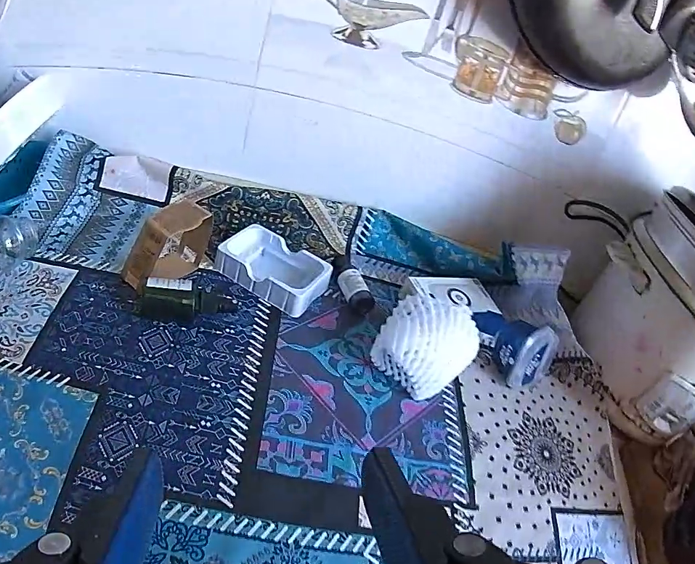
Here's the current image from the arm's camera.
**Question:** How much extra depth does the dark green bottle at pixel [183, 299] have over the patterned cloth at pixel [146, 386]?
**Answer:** Approximately 61 millimeters

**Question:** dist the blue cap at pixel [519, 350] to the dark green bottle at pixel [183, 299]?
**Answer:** Approximately 337 millimeters

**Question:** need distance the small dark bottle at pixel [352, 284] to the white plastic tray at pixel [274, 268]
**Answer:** Approximately 84 millimeters

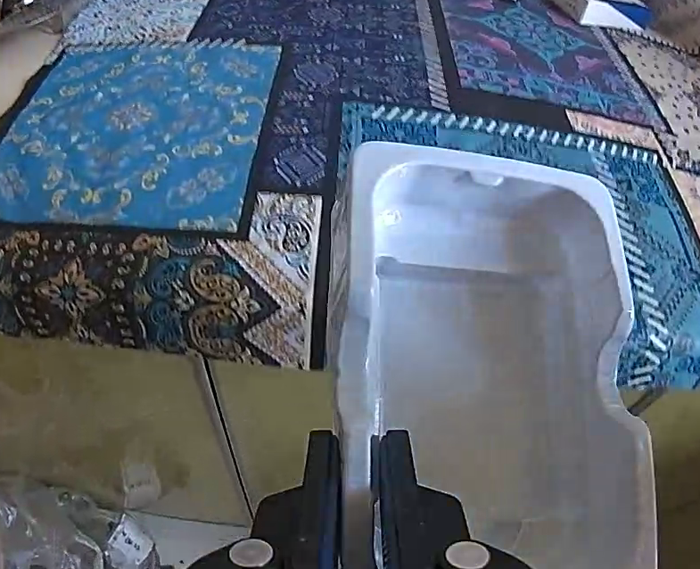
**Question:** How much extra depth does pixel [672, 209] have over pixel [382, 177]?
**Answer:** Approximately 216 millimeters

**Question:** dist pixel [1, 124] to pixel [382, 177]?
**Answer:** Approximately 339 millimeters

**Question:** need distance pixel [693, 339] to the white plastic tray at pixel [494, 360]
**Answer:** Approximately 213 millimeters

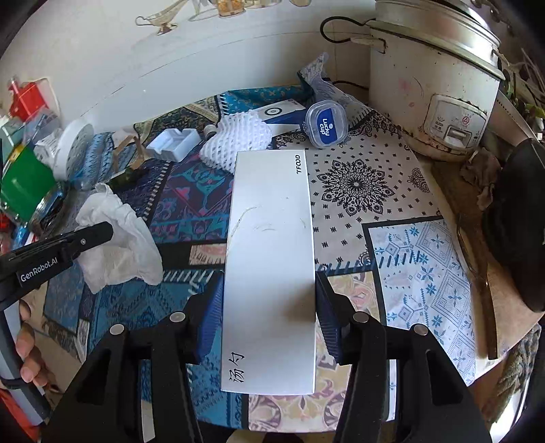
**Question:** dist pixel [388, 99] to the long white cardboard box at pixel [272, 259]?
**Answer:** Approximately 302 millimeters

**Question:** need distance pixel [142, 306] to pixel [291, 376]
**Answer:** Approximately 206 millimeters

